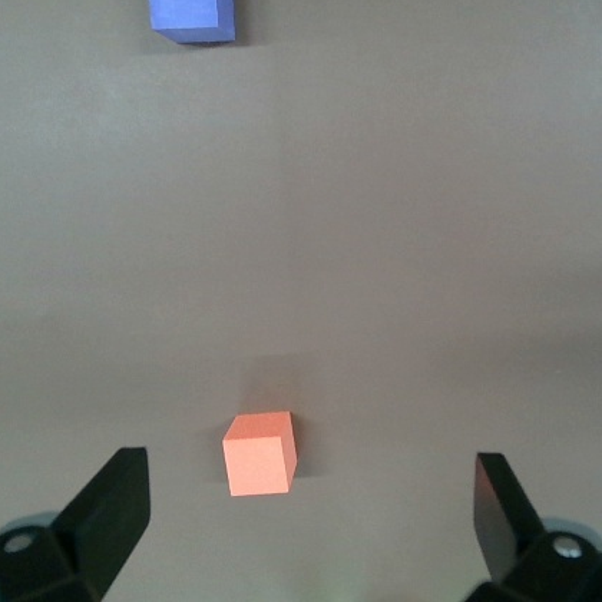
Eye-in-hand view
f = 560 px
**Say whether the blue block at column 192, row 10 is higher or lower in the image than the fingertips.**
Higher.

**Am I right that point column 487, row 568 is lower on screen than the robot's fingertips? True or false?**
True.

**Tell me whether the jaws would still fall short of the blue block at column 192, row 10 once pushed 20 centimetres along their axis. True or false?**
True.

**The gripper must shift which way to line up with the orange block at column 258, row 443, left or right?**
Left.

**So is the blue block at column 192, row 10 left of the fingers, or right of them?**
Left.

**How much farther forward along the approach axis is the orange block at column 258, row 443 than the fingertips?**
About 37 centimetres.

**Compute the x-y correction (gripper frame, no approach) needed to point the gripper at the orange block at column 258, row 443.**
8 centimetres left, 17 centimetres down.

